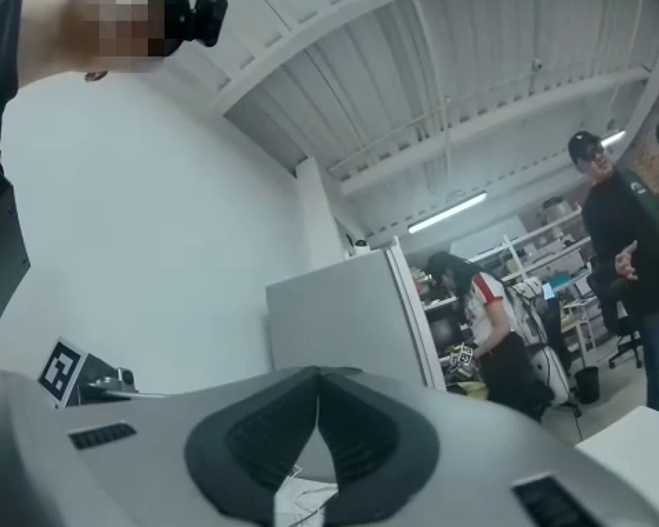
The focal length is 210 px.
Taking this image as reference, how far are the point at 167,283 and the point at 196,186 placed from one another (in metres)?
0.496

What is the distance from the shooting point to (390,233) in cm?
369.6

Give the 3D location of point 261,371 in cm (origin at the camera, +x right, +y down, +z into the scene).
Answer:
(-27.4, 44.7, 77.3)

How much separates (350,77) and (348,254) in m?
1.395

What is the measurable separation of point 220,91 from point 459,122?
2272 millimetres

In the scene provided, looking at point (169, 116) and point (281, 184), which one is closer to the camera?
point (169, 116)

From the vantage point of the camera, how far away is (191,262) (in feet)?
2.249

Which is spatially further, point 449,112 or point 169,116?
point 449,112

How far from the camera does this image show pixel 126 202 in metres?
0.511

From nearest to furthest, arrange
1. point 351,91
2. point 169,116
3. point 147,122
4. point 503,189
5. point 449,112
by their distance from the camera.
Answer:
point 147,122
point 169,116
point 351,91
point 449,112
point 503,189

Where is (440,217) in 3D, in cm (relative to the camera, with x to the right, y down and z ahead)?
(153.6, -63.9, 269.4)

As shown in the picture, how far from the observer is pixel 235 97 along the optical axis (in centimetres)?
108.2

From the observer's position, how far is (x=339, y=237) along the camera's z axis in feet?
5.084

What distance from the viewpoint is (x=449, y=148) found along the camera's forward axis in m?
1.784

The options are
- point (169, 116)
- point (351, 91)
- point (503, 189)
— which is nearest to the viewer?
point (169, 116)

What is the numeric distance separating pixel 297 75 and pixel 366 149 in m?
0.986

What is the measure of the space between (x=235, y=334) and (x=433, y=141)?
2.450 metres

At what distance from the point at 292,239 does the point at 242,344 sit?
2.692 feet

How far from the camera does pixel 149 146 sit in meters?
0.636

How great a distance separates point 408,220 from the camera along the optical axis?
11.490 feet

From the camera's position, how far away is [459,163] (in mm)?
2388

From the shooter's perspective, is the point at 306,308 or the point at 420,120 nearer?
the point at 306,308

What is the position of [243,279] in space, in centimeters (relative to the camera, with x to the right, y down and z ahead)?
(-38.7, 7.2, 89.5)
